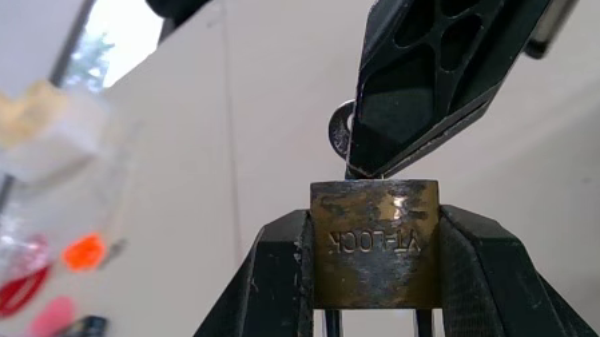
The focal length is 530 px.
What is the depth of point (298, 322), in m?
0.066
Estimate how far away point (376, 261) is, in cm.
9.6
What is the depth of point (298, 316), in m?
0.067
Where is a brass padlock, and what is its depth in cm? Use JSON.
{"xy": [374, 225], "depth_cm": 9.6}
